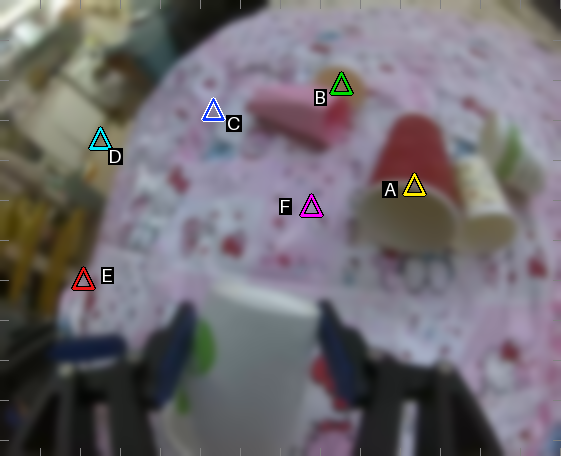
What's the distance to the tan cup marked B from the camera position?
260 millimeters
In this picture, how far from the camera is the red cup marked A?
144 millimeters
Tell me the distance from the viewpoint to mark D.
1888 millimeters
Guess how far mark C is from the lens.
365 millimeters
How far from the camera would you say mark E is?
313 millimeters
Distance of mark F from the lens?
252 millimeters
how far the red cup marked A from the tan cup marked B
187 millimeters
